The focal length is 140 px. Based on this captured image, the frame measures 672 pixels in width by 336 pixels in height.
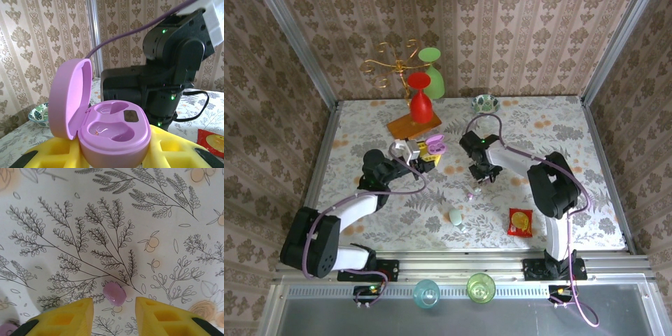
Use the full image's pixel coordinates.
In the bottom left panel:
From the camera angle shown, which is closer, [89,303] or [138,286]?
[89,303]

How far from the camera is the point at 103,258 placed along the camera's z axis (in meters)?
0.110

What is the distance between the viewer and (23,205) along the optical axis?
89 millimetres

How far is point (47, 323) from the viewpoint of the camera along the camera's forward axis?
6.1cm

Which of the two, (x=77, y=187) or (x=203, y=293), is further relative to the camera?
(x=203, y=293)

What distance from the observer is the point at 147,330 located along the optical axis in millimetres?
66

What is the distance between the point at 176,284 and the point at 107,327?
0.079 metres

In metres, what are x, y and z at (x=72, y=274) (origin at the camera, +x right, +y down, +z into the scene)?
(-0.032, 0.018, 0.110)

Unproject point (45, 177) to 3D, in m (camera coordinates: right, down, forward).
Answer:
(-0.043, -0.048, 0.086)

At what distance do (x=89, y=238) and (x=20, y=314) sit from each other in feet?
0.286

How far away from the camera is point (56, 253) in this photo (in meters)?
0.102

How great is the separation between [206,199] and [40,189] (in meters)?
0.125

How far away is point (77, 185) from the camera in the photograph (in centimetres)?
9.1

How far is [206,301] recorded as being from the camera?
0.146 meters

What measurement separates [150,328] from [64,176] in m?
0.100

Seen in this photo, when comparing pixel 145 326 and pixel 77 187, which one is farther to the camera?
pixel 77 187

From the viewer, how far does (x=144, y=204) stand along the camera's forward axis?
0.103 meters
